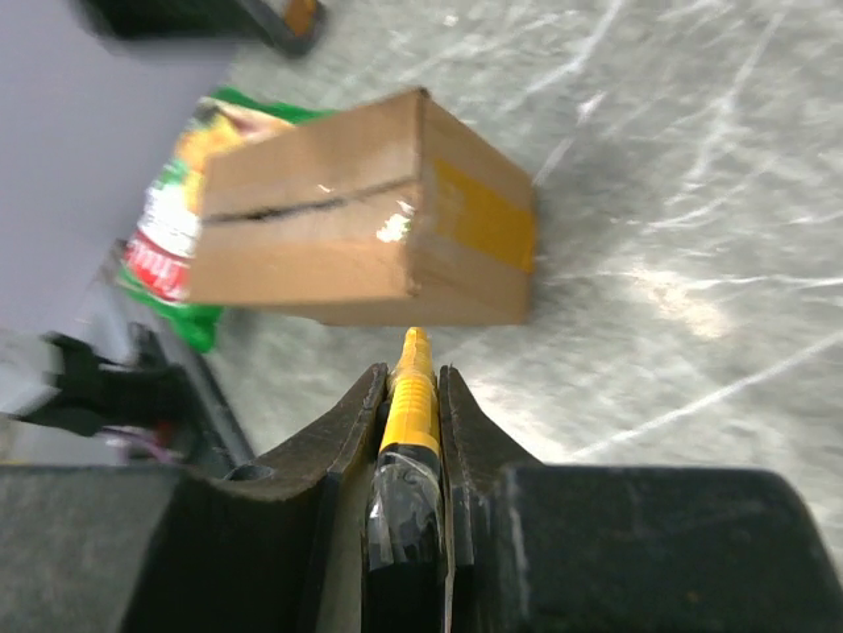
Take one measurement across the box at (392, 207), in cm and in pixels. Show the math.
True size ≈ 23.8 cm
Edge pixels: (202, 207), (534, 207)
Size in the image = 534 - 202 = 332 px
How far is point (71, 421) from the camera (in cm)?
51.3
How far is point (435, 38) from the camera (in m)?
0.470
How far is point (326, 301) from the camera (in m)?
0.290
